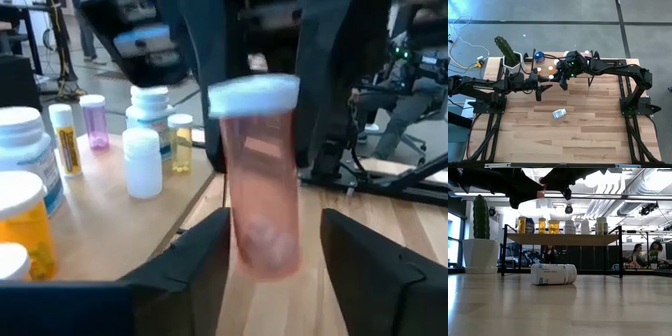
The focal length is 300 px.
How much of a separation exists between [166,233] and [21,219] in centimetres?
10.2

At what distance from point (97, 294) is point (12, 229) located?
18.0 cm

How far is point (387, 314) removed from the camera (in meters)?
0.061

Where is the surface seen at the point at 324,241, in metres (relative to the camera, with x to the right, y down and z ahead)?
(0.034, 0.025, 0.099)

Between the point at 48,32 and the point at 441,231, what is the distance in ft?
16.206

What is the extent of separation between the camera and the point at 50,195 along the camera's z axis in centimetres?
27.0

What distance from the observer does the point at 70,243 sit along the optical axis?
0.239 meters

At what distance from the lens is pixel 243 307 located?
1.181 ft

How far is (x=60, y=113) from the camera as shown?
30.1 centimetres

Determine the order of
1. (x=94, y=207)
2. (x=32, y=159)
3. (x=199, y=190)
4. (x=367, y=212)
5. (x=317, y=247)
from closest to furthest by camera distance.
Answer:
(x=32, y=159) < (x=94, y=207) < (x=199, y=190) < (x=317, y=247) < (x=367, y=212)

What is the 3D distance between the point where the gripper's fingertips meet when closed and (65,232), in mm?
204

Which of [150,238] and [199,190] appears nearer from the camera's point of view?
[150,238]

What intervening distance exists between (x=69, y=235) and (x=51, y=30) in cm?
484.7

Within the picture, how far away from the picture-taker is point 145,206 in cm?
28.4

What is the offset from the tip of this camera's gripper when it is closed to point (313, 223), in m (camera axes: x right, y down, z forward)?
(0.133, 0.076, 0.402)

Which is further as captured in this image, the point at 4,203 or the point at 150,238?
the point at 150,238

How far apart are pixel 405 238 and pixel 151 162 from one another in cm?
43.3

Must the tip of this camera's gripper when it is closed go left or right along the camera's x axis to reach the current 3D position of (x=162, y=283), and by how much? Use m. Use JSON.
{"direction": "left", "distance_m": 0.032}

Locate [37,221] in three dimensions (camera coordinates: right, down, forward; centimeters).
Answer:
(-11.1, 3.2, 19.2)

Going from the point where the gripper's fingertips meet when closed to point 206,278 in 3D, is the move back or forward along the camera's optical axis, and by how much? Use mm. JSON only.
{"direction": "back", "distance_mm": 41}

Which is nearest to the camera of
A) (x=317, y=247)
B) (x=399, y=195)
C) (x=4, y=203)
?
(x=4, y=203)

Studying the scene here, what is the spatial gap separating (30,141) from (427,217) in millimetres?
611

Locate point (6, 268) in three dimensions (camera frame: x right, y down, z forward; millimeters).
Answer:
(-94, 44, 140)

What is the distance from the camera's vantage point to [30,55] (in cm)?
398.1

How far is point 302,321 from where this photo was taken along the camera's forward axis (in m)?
0.343

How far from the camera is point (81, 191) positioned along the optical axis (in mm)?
305

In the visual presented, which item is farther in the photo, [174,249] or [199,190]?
[199,190]
